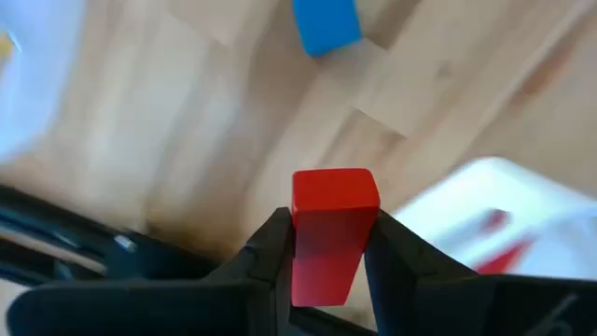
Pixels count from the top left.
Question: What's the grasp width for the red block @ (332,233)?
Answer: approximately 2 centimeters

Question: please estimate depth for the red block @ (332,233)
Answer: approximately 9 centimeters

